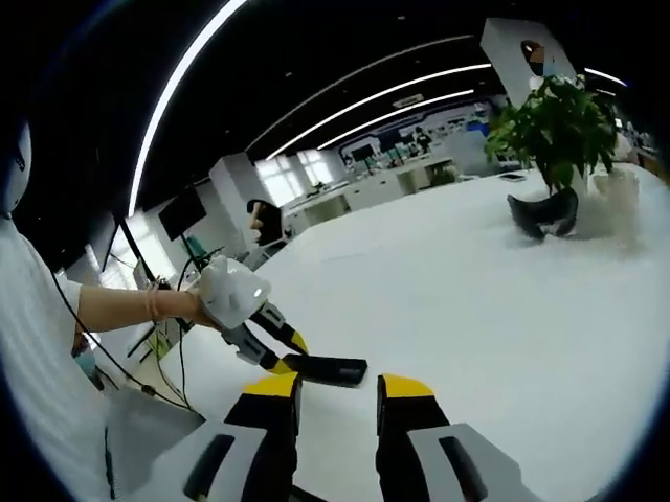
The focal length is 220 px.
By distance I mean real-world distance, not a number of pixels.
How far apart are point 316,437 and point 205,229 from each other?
4429 mm

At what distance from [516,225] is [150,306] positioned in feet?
2.274

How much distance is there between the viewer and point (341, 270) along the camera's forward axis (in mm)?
595

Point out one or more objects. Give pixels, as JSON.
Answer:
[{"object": "potted plant", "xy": [553, 115]}]

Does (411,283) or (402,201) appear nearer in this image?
(411,283)

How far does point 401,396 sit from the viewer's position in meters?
0.081

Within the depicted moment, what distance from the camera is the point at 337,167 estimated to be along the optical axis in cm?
485.2

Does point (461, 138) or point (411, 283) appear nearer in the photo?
point (411, 283)

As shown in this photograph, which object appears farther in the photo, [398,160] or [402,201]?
[398,160]

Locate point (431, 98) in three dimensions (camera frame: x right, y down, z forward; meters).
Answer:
(2.153, -3.849, 3.571)

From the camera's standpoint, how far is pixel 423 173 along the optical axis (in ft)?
12.811

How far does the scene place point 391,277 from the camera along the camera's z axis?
1.483 feet

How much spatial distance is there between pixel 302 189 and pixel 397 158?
234.7cm

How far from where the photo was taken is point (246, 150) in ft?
11.708

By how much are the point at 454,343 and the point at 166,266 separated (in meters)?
4.261

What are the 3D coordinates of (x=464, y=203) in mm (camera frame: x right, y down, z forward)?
(429, -218, 634)

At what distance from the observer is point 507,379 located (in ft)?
0.521

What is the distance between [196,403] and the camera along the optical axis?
1.037ft
